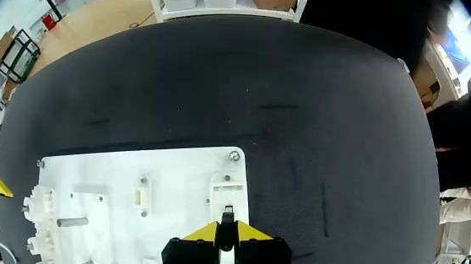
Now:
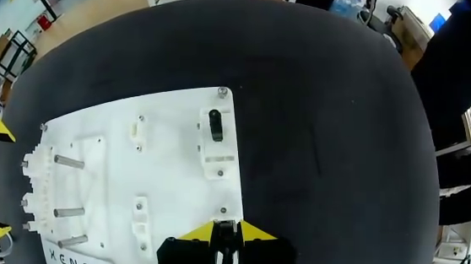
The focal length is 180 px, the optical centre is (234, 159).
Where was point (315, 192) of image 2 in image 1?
[321, 255]
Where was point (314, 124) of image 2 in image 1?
[327, 186]
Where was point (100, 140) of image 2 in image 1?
[102, 199]
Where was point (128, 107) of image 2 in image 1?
[129, 163]
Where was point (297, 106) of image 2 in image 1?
[312, 167]
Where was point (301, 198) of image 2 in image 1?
[307, 261]
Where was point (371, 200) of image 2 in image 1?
[374, 252]
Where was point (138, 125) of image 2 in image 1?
[141, 192]
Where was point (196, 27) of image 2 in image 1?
[202, 60]
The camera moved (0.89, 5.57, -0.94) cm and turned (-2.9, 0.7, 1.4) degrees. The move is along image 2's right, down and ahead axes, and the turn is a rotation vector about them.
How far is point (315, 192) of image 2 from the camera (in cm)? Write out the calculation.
In image 1: (321, 255)
Lens distortion: too large to triangulate
Depth by eye: about 16.4 cm
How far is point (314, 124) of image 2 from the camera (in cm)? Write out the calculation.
In image 1: (327, 186)
Lens distortion: too large to triangulate
Depth by eye: about 17.9 cm
